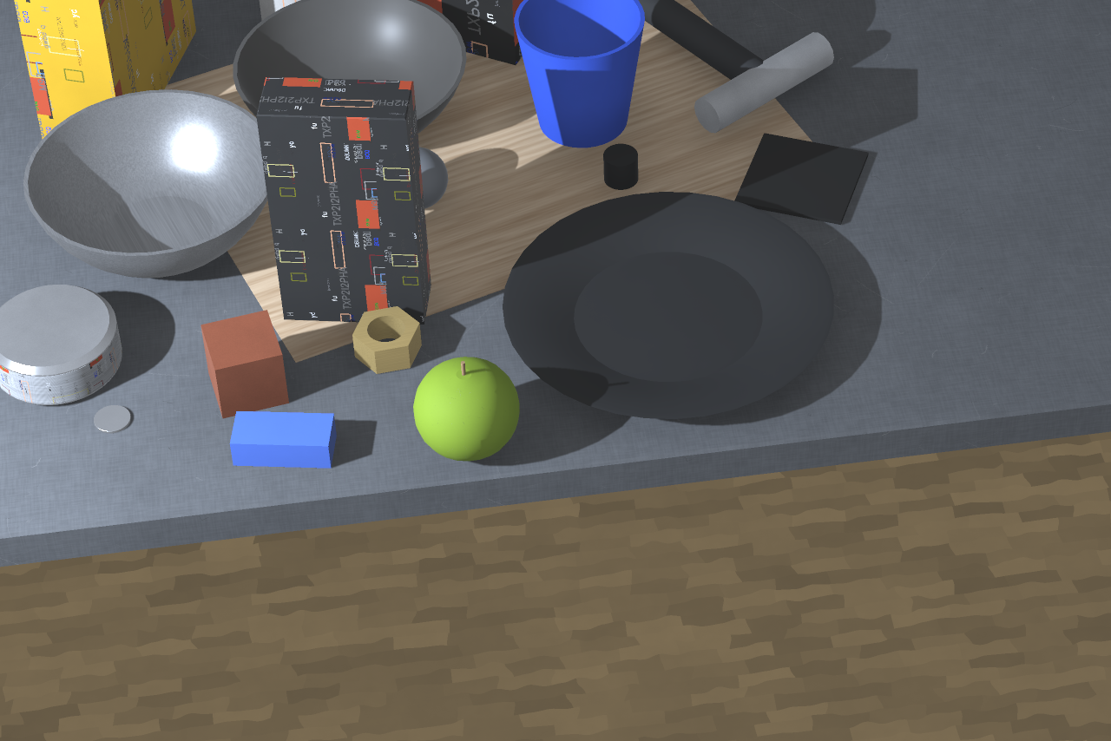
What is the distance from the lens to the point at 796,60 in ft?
6.96

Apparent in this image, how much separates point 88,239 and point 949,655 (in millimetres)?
1040

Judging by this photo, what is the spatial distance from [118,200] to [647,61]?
0.40 meters

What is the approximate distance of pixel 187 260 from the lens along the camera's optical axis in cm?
196.7

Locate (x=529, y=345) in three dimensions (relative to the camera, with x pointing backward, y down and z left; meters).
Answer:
(-1.937, -0.016, 0.017)

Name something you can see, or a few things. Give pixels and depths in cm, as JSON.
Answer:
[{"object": "nut", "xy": [384, 329], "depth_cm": 196.2}, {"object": "cube", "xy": [245, 363], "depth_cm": 189.5}]

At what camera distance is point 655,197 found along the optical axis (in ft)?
6.67

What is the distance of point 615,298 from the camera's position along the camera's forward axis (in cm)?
198.2

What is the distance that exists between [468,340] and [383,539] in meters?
0.93

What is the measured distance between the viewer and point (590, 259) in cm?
200.5

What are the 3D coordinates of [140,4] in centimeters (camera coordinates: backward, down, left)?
(-208.7, -25.5, 28.9)

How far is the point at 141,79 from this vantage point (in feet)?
6.92

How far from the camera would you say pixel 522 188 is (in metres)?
2.07

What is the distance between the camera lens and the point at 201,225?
204.9cm

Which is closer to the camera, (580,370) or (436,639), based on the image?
(580,370)

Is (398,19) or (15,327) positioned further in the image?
(398,19)

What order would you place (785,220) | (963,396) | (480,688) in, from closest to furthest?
1. (963,396)
2. (785,220)
3. (480,688)

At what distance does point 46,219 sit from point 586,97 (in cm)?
37.6
